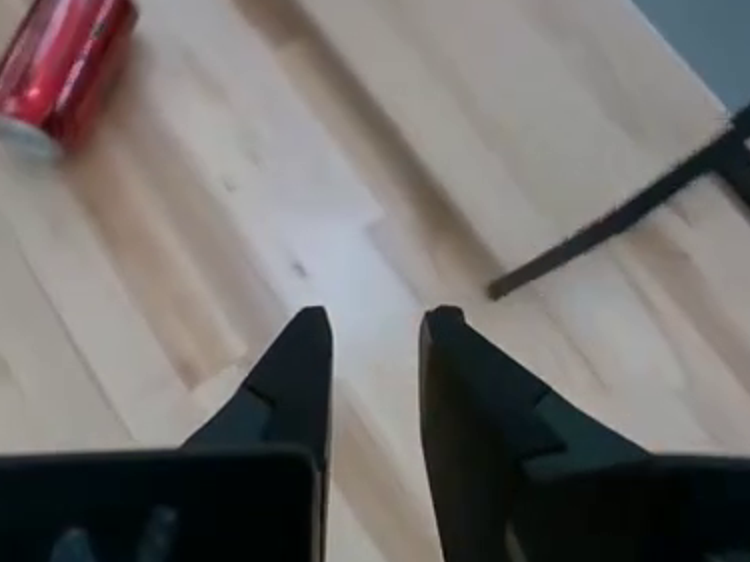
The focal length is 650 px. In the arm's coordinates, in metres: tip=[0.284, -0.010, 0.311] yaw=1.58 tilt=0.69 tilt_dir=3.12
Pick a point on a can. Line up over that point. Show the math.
Can: at (65, 57)
Spot straight below the gripper: (322, 420)
Gap right in the picture ≈ -0.163 m
Gap up in the picture ≈ 0.214 m
Picture right, in the arm's axes = (cos(yaw), sin(yaw)) = (cos(1.58), sin(1.58)) = (-0.009, 1.000)
Picture up, in the arm's axes = (-sin(yaw), cos(yaw)) = (-1.000, -0.009)
Move = gap right × picture right + gap up × picture up = -0.163 × (-0.009, 1.000) + 0.214 × (-1.000, -0.009) = (-0.213, -0.165) m
Target = tip + move = (0.284, -0.010) + (-0.213, -0.165) = (0.071, -0.175) m
Distance to move = √((-0.213)² + (-0.165)²) = 0.269 m
Lined up before the move (within 0.02 m)? 0.269 ≥ 0.02, so no
